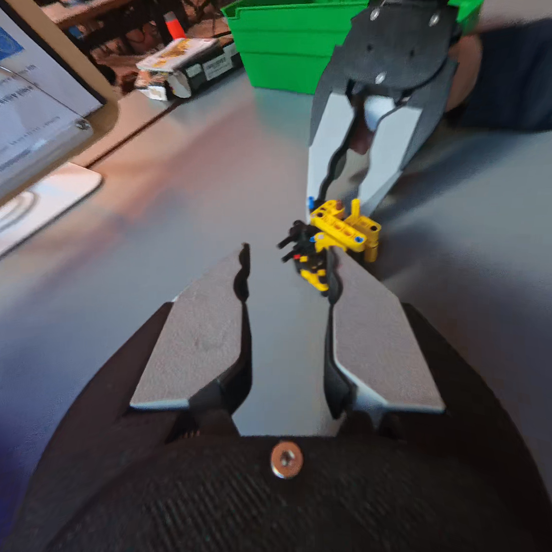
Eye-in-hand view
How far off is the point at x=404, y=146 from whoever took this picture? Answer: 18.5 centimeters.
i need the depth for the point at x=483, y=401 Answer: 6.1 centimeters.
Please determine how far apart the point at x=404, y=146 and the point at x=483, y=401 are. Answer: 17.9 centimeters.
Not the pixel distance, the real one: how far is the point at x=399, y=67 from the point at x=517, y=317? Answer: 18.2 centimeters.
Which is further off, the point at x=394, y=310 or the point at x=17, y=116? Answer: The point at x=17, y=116.
Range to the point at x=399, y=67? Answer: 17.7 centimeters.
Quick one: depth of the point at x=12, y=506? Answer: 16.5 centimeters.
how far is the point at x=12, y=506 from the point at x=17, y=116 in real life Answer: 32.1 centimeters.
